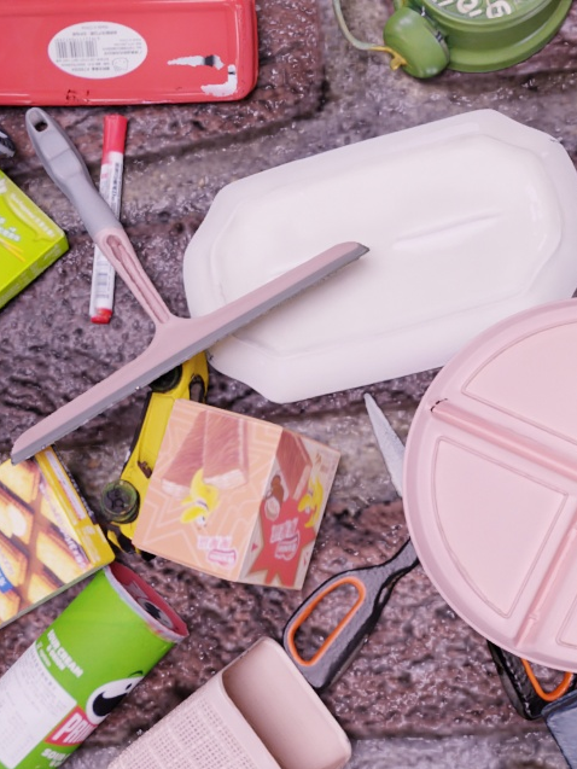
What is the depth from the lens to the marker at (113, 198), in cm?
76.8
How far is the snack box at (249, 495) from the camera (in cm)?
68.4
